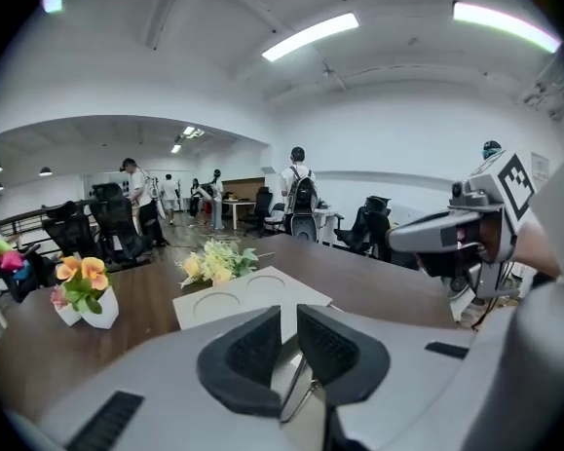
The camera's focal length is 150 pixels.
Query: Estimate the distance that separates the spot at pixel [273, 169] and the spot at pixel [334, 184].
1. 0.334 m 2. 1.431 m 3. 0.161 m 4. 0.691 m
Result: 2
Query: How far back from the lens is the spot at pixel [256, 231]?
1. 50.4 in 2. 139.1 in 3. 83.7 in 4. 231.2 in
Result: 2
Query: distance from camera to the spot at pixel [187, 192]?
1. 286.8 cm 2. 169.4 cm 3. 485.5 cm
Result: 3
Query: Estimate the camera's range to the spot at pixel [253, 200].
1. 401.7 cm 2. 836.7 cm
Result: 1
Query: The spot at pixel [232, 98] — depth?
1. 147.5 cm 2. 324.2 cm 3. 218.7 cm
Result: 3
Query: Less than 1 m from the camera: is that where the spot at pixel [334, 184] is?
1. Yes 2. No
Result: 2
